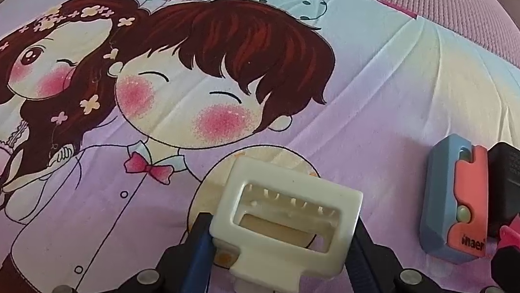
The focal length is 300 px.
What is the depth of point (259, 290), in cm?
10.9
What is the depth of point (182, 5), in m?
0.208
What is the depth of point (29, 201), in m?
0.113
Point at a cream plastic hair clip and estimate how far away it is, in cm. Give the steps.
Position in the image: (300, 201)
Edges: (214, 215), (345, 257)
Apparent size = √((345 − 214)² + (257 − 215)²) = 138 px
Physical size ≈ 4.9 cm
Distance = focal length × physical size / apparent size = 300 × 4.9 / 138 = 10.7 cm
